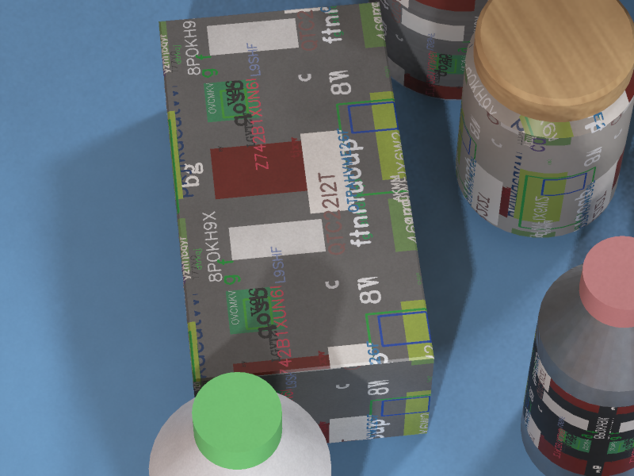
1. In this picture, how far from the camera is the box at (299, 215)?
Roughly 0.934 m.
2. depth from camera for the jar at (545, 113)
Roughly 0.924 m.
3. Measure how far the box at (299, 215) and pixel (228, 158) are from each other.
Roughly 0.038 m.
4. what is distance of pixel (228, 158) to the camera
Roughly 0.947 m.
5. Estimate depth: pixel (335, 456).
Roughly 0.953 m.
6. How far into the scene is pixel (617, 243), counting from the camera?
Roughly 0.859 m.
